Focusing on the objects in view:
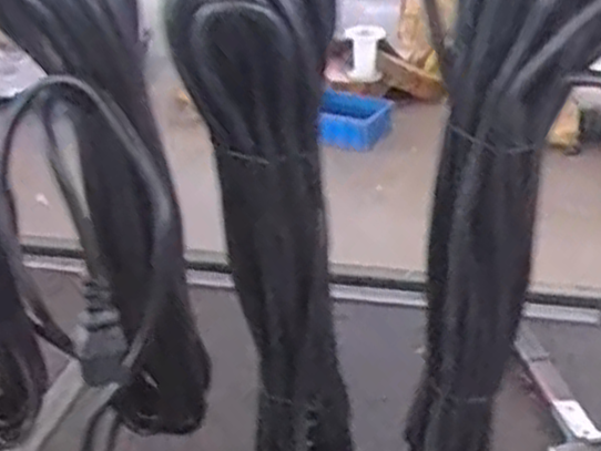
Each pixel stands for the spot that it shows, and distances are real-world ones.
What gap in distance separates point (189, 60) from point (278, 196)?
0.285 feet

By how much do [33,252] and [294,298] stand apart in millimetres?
968

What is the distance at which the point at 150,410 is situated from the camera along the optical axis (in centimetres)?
58.3

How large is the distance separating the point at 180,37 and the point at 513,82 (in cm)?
15.2

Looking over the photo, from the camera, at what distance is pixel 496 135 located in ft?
1.288

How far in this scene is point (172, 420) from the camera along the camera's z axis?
608 mm

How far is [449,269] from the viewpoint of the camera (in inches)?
17.42

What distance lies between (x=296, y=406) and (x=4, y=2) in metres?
0.279

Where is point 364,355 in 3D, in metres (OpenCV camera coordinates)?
(0.089, 0.182, 1.215)

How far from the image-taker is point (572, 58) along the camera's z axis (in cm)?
37.9

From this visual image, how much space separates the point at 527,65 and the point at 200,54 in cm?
14.6

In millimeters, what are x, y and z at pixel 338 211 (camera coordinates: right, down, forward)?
(128, -48, 2905)

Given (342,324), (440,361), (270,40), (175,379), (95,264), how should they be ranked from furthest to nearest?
(342,324) → (175,379) → (440,361) → (95,264) → (270,40)

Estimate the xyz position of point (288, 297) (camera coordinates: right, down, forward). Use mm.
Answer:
(-6, 40, 486)

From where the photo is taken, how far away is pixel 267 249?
47.1cm

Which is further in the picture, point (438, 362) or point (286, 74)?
point (438, 362)

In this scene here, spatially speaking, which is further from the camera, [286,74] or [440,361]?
[440,361]

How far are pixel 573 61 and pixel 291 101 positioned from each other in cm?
13.0

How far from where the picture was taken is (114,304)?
0.444m

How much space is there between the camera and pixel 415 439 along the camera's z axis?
1.702 feet

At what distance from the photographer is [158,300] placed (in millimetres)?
468

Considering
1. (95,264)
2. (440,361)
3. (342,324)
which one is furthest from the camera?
(342,324)

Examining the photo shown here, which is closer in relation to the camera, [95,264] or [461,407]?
[95,264]
